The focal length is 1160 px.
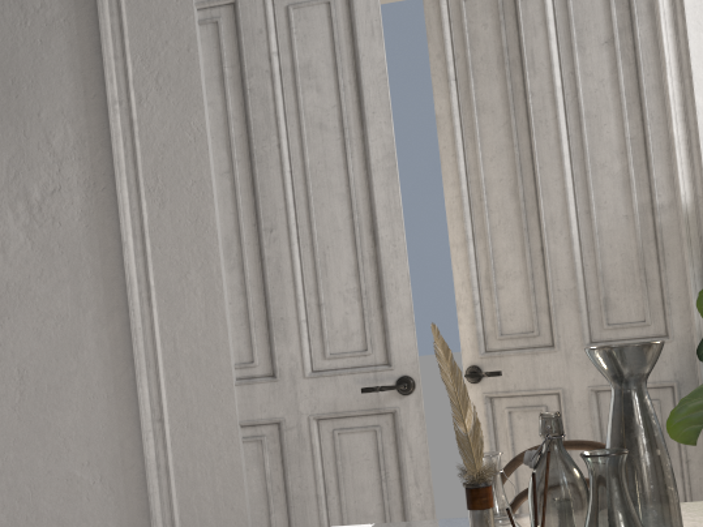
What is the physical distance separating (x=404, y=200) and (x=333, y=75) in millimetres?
41537

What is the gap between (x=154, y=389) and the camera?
490 cm

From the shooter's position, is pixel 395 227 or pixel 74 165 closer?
pixel 395 227

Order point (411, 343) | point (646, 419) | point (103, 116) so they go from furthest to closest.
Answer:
point (103, 116), point (411, 343), point (646, 419)

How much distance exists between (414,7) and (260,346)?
40.7 metres

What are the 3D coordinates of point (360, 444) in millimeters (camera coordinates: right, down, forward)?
(37, 744, 4739)

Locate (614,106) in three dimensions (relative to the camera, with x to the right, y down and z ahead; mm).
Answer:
(1047, -623, 4627)

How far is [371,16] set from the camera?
4769 mm

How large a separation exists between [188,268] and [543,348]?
1.53 metres

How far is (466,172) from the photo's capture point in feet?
16.5

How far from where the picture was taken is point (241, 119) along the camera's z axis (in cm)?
490

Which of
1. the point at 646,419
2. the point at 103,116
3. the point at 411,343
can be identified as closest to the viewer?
the point at 646,419

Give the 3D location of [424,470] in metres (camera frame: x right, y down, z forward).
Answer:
(0.30, 0.84, 4.65)

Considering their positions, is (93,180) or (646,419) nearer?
(646,419)

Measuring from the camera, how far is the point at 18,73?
5.10 meters

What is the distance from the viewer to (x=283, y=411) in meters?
4.79

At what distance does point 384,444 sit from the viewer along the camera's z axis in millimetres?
4713

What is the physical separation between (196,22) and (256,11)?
0.26m

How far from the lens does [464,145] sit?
198 inches

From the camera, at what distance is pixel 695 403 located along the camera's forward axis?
4171mm

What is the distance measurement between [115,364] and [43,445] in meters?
0.49

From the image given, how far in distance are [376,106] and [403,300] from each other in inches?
31.5

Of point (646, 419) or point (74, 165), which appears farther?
point (74, 165)
